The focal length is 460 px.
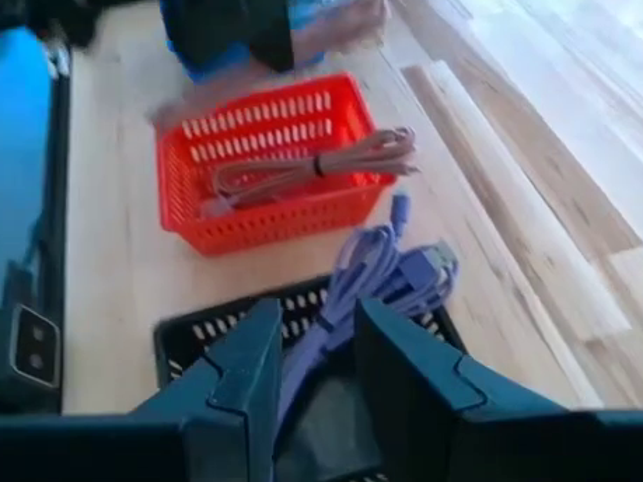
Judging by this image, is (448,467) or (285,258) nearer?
(448,467)

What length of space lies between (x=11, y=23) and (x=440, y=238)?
534mm

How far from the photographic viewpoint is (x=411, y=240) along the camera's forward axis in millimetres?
336

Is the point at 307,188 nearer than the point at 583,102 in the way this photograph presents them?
Yes

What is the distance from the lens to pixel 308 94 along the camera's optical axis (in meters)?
0.35

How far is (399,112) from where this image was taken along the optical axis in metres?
0.41

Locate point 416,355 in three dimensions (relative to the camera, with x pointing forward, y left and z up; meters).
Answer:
(0.076, -0.015, -0.019)

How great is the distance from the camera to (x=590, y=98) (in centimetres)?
40.8

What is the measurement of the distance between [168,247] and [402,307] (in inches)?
7.25

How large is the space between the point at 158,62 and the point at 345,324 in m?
0.36

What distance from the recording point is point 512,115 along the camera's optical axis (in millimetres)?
400

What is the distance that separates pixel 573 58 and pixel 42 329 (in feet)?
1.62

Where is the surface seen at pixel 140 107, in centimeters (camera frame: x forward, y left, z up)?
(41.9, 17.3, 12.8)

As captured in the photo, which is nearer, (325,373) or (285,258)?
(325,373)

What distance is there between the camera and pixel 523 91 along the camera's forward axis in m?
0.41

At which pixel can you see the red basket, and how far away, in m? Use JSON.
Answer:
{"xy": [244, 216], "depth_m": 0.288}

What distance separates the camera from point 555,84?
1.374 feet

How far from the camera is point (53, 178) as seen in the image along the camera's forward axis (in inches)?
14.70

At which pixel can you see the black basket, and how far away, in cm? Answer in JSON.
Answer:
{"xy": [202, 335], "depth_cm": 25.9}
